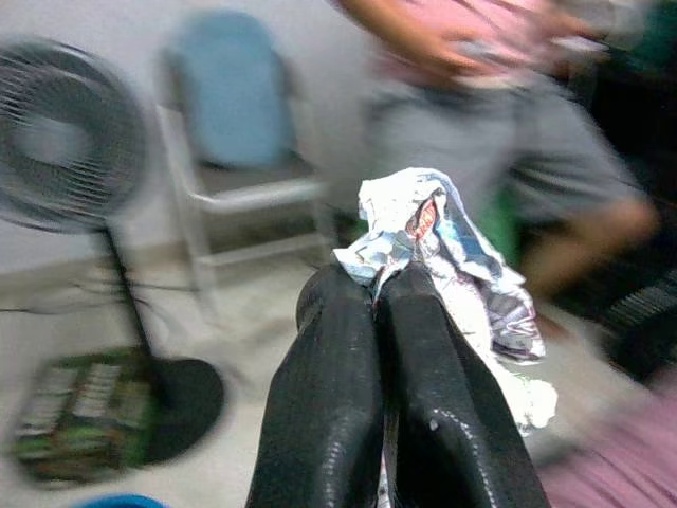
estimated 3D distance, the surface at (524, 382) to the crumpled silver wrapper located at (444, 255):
0.043 meters
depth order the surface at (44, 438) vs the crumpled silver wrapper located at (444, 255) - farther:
the surface at (44, 438)
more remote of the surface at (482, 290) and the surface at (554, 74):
the surface at (554, 74)
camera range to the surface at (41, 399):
0.891 meters
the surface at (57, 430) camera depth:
0.831 meters
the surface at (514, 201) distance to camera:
0.932 meters
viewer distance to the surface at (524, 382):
0.121 meters
